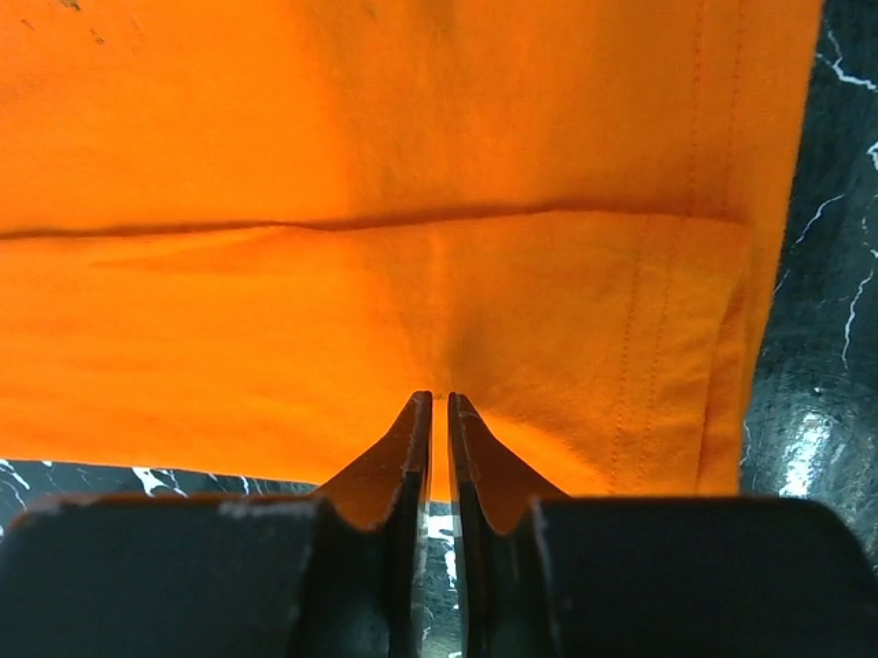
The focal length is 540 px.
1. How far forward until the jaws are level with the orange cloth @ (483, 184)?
2.5 cm from the fingertips.
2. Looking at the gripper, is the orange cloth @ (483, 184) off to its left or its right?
Right!
